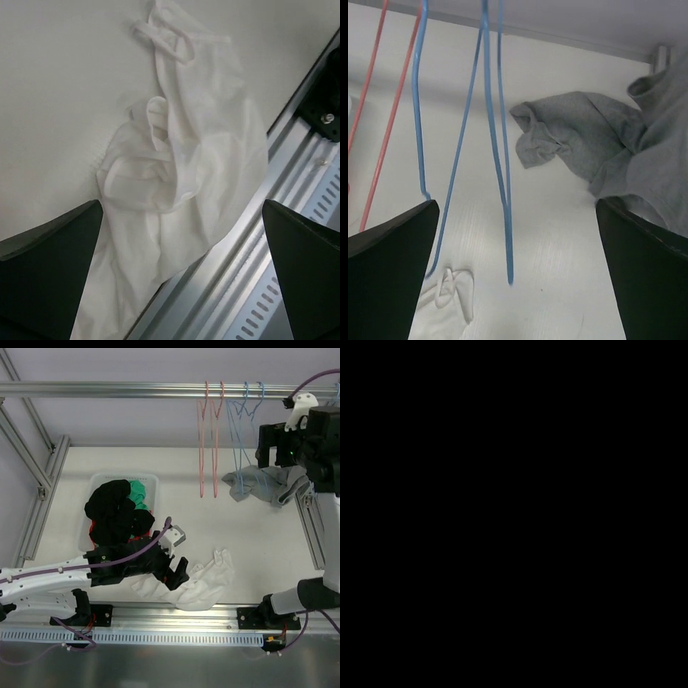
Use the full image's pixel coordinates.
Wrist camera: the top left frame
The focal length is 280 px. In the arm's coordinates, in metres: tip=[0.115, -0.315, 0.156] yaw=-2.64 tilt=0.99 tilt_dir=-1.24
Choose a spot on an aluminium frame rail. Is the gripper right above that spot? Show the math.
Aluminium frame rail: at (242, 252)
Spot straight below the gripper: (153, 202)
Offset right in the picture ≈ 0.104 m
Offset up in the picture ≈ -0.057 m
Picture right, in the arm's axes = (cos(yaw), sin(yaw)) = (cos(-2.64), sin(-2.64)) = (-0.877, -0.481)
Picture up, in the arm's axes = (-sin(yaw), cos(yaw)) = (0.481, -0.877)
Move = offset right × picture right + offset up × picture up = 0.104 × (-0.877, -0.481) + (-0.057) × (0.481, -0.877) = (-0.119, 0.000) m
Target = tip + move = (0.115, -0.315) + (-0.119, 0.000) = (-0.004, -0.315) m
Length of the move = √((-0.119)² + 0.000²) = 0.119 m
Lined up (within 0.02 m)? 0.119 ≥ 0.02, so no
